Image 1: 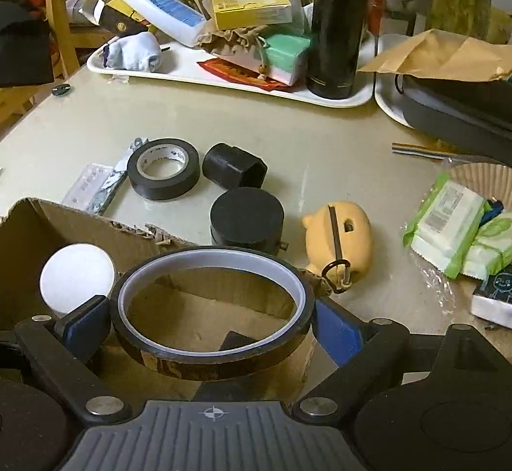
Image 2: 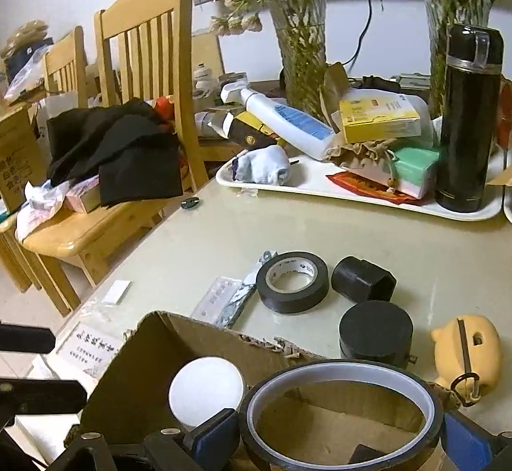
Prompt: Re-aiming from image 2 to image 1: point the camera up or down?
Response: down

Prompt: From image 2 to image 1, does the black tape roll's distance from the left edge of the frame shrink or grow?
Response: shrink

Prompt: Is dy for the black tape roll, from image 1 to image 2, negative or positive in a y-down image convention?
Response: positive

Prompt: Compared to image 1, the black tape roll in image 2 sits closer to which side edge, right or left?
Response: right

